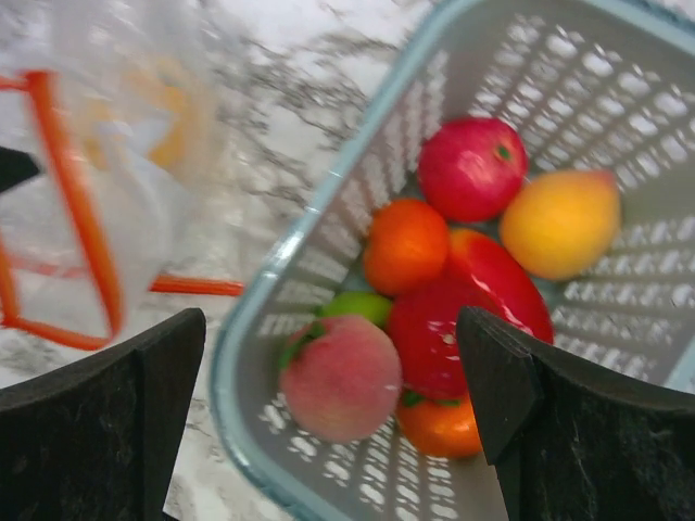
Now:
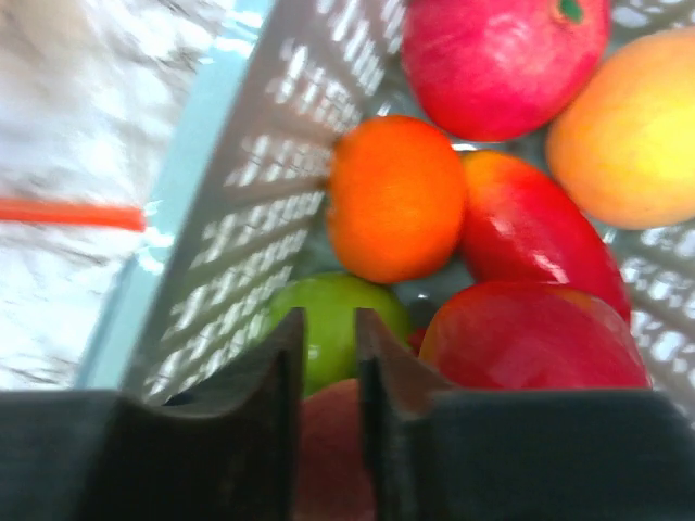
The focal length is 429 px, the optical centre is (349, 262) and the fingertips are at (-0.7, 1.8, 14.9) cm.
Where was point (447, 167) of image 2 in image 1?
[439, 229]
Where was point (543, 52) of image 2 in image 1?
[491, 173]
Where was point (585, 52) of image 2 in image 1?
[513, 175]
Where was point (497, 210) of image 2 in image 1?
[465, 257]
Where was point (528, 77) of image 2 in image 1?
[483, 184]
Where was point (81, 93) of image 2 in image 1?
[214, 211]
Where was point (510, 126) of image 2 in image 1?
[476, 211]
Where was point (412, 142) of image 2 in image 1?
[419, 212]
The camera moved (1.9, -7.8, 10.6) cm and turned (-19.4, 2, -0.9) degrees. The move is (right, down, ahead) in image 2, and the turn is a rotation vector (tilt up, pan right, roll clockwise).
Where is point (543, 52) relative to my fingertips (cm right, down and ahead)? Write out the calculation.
Same point in image 1: (491, 173)
Lens distortion: small
Without the rotation = (491, 173) rotated by (19.4, -2, 0.9) degrees = (496, 8)
Parallax in x = 496 - 543 = -47 px
Pixels from centre = 496 - 349 = 147 px
Depth = (focal length × move right - pixels from centre × move ahead) / parallax = (429 × 1.9 - 147 × 10.6) / (-47) = (815.1 - 1558.2) / (-47) = -743.1 / (-47) = 15.8 cm
Right of the camera ≈ 7.3 cm
Down from the camera ≈ -7.9 cm
From the fingertips = (right, down, depth) - fingertips = (7.3, -7.9, 15.8) - (-0.7, 1.8, 14.9) = (8.0, -9.7, 0.9) cm
Between the fingers? no
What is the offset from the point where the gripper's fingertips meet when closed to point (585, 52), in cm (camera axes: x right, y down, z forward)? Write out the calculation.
Same point in image 1: (513, 175)
Lens distortion: small
Without the rotation = (513, 175) rotated by (19.4, -2, 0.9) degrees = (520, 11)
Parallax in x = 520 - 585 = -65 px
Pixels from centre = 520 - 349 = 171 px
Depth = (focal length × move right - pixels from centre × move ahead) / parallax = (429 × 1.9 - 171 × 10.6) / (-65) = (815.1 - 1812.6) / (-65) = -997.5 / (-65) = 15.3 cm
Right of the camera ≈ 8.6 cm
Down from the camera ≈ -7.6 cm
From the fingertips = (right, down, depth) - fingertips = (8.6, -7.6, 15.3) - (-0.7, 1.8, 14.9) = (9.3, -9.4, 0.4) cm
Between the fingers? no
